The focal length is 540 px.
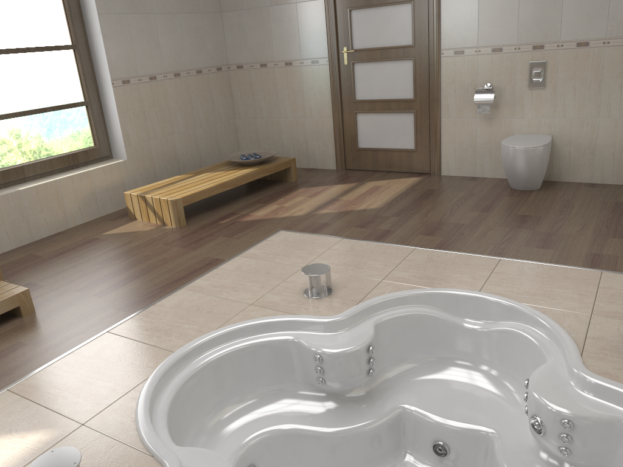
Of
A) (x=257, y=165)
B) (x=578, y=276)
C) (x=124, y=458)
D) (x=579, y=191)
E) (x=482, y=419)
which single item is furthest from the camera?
(x=257, y=165)

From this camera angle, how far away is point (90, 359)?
238 cm

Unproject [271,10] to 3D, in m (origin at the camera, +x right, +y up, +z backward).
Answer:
(-0.39, 2.14, -5.17)

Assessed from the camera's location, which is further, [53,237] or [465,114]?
[465,114]

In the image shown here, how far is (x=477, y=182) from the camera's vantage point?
177 inches

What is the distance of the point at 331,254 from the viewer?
129 inches

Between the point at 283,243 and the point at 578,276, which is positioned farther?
the point at 283,243

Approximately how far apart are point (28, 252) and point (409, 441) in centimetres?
290

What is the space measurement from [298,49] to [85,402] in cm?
398

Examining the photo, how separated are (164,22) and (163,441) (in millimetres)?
4044

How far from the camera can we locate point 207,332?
98.9 inches

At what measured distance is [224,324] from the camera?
2.57m

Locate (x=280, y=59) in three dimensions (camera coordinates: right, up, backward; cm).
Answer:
(-30, 171, -529)

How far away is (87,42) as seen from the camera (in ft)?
14.5

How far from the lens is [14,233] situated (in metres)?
3.90

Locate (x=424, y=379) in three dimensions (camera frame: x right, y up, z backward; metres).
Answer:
(0.56, -0.72, -2.67)

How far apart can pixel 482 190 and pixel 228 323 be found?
101 inches

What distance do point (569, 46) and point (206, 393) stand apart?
139 inches

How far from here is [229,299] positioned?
2.82 metres

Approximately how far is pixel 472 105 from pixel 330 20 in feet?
4.92

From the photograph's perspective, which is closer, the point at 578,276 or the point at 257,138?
the point at 578,276

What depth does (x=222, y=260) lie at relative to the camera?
334 centimetres

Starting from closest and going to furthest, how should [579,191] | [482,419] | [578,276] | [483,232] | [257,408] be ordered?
[482,419] → [257,408] → [578,276] → [483,232] → [579,191]
